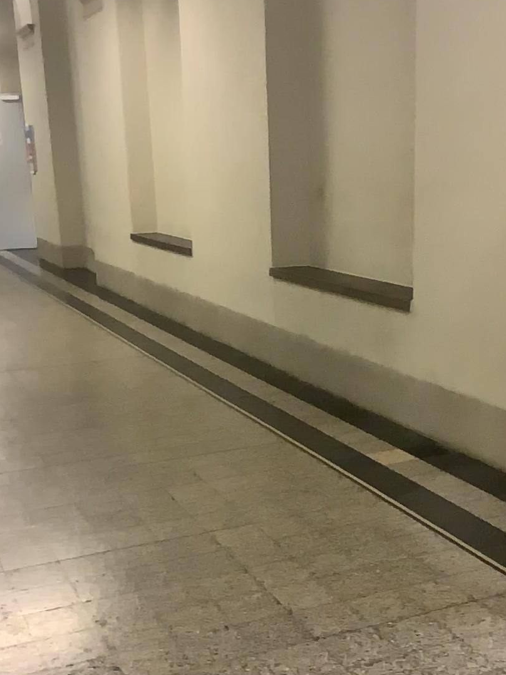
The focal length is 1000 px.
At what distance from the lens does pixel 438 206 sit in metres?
4.94

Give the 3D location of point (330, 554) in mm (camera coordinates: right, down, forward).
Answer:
(292, 816, 3706)

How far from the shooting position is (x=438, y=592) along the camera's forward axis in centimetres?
335

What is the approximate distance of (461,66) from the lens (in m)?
4.63

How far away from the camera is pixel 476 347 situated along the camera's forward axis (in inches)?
185

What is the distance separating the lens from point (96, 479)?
14.9ft

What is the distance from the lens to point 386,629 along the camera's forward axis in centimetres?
310

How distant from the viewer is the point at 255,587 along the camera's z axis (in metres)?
3.45

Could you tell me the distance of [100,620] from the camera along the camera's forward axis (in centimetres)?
324

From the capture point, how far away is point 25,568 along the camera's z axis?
365cm
